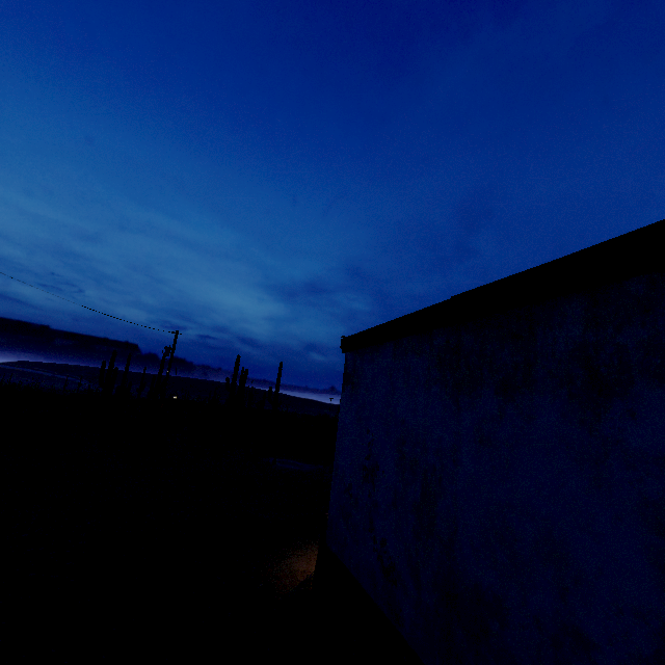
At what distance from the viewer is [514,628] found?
7.66ft

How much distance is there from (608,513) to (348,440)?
3.73 m

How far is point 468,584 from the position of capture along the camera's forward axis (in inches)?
109

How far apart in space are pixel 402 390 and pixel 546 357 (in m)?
1.92

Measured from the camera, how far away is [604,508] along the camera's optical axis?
6.48 ft

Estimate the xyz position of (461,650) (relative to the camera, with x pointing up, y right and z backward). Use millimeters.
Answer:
(-2587, 1051, -2701)

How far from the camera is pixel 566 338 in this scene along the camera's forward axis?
2.37 meters

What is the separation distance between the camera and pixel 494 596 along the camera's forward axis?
2525 mm

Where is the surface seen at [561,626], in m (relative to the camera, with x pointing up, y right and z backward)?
(-1.83, 1.43, -2.07)

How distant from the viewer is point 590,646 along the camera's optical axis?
191 centimetres

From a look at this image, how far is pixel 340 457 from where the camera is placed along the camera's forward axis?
18.2 ft

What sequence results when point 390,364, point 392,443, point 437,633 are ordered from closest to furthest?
point 437,633
point 392,443
point 390,364

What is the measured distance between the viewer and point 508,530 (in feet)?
8.25

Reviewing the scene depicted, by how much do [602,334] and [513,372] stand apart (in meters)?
0.70

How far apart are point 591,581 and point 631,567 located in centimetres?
26

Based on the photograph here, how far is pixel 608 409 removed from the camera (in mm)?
2047

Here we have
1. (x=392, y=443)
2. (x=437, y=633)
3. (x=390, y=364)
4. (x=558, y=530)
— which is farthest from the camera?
(x=390, y=364)

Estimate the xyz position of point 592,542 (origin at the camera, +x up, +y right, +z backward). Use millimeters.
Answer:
(-1263, 1563, -1996)

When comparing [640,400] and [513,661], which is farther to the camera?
[513,661]

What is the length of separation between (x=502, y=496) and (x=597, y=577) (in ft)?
2.37

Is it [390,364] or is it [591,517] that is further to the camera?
[390,364]

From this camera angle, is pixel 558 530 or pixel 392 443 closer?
pixel 558 530

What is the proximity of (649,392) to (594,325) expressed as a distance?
20.0 inches
